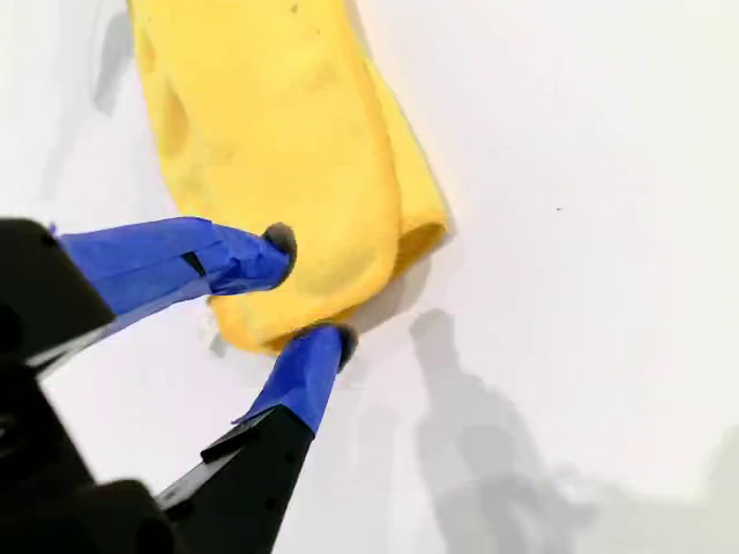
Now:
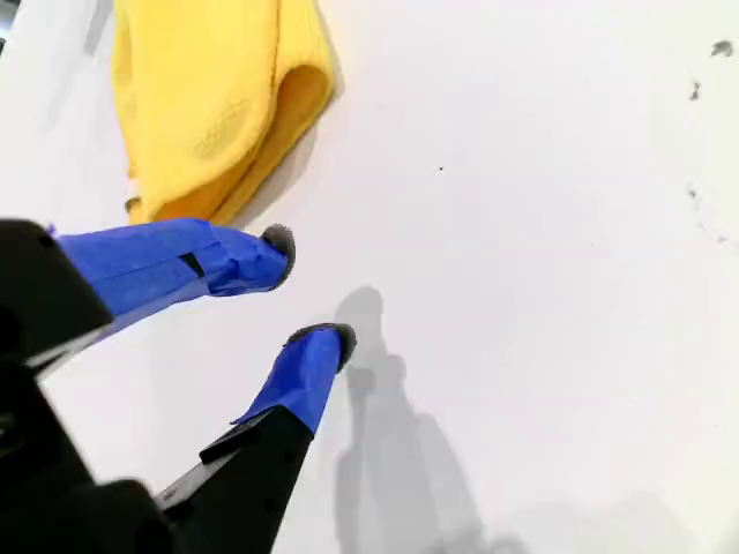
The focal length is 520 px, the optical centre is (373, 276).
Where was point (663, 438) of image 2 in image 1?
out of view
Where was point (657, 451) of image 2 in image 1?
out of view
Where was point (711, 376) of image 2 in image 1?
out of view
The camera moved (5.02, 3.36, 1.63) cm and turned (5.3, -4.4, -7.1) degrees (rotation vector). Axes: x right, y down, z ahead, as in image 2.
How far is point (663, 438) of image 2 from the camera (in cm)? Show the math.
Match in image 1: out of view, so can't triangulate
Depth ≈ 11.2 cm
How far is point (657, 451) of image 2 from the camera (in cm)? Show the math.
Match in image 1: out of view, so can't triangulate
Depth ≈ 11.2 cm
